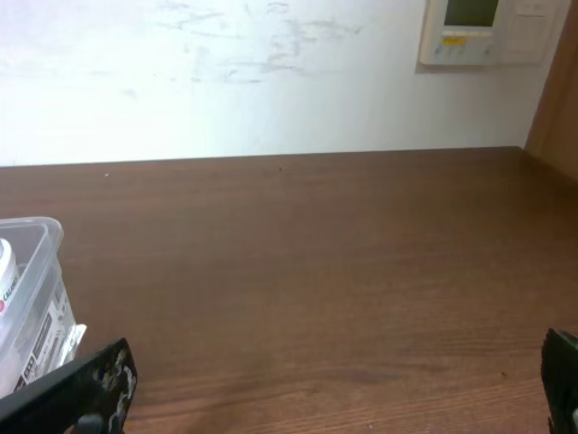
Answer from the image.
how far is the container located at (31, 344) away from the gripper tips
Measure in centimeters. Just the number.
20.2
